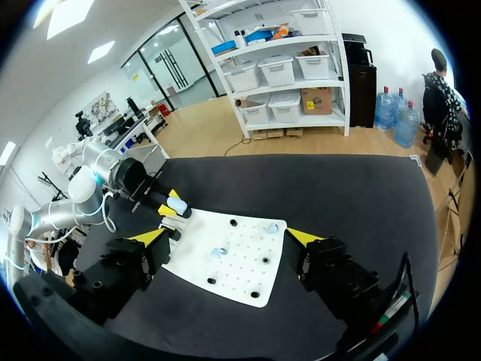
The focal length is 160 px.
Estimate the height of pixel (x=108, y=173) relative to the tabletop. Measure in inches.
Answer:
7.1 in
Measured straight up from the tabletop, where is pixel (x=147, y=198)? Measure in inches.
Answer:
2.9 in
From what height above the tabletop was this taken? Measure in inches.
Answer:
10.8 in
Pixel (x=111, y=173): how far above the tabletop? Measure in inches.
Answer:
6.8 in
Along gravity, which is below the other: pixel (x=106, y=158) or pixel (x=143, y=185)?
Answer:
pixel (x=143, y=185)
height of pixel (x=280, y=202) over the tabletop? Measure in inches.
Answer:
0.0 in
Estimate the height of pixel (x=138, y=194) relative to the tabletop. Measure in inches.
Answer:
3.9 in
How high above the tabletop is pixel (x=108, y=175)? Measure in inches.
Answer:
6.9 in
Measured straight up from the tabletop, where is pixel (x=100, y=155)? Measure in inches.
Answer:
8.7 in
